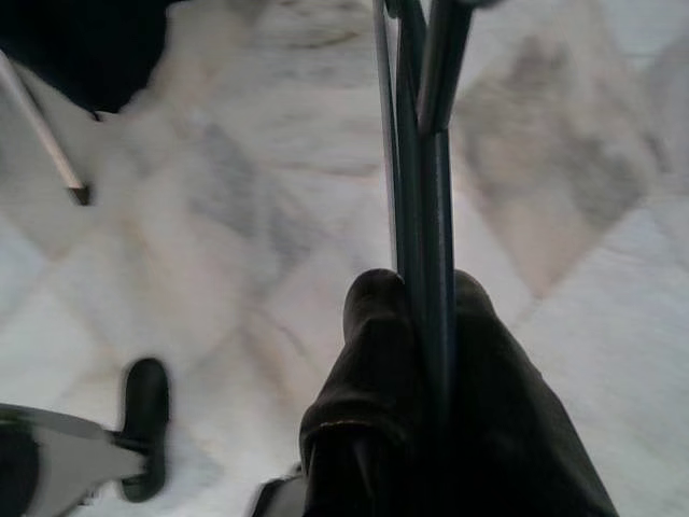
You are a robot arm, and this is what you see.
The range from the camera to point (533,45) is 72 cm.
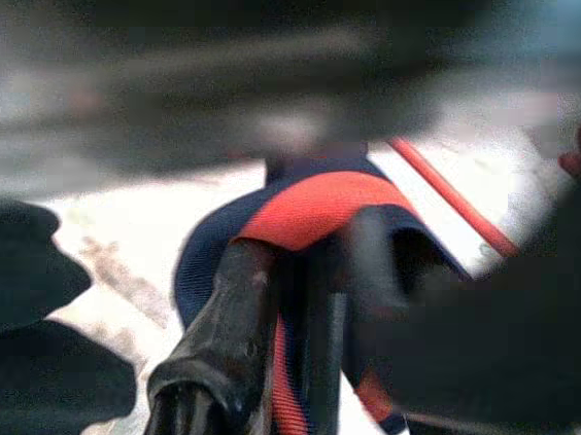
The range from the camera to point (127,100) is 9 cm.
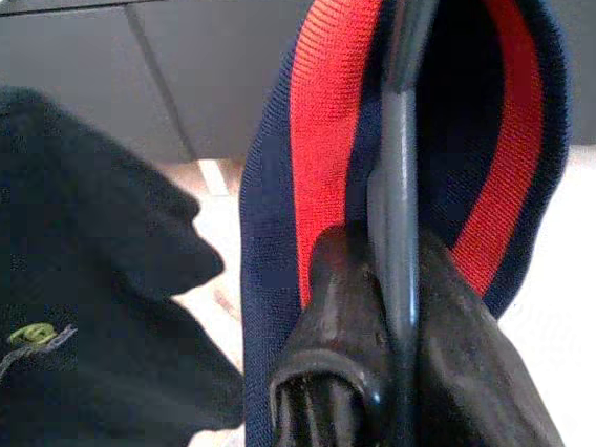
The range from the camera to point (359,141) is 8 cm.
